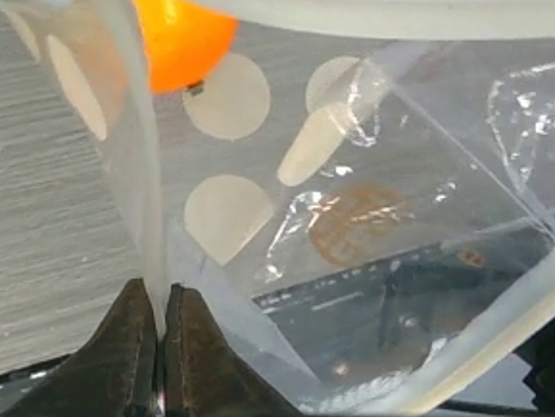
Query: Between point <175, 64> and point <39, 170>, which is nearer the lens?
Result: Point <175, 64>.
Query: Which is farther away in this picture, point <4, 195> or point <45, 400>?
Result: Point <4, 195>.
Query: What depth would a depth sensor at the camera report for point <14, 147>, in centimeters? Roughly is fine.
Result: About 31 cm.
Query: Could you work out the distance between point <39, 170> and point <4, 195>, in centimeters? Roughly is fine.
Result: About 2 cm.
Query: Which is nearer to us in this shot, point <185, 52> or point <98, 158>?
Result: Point <185, 52>.
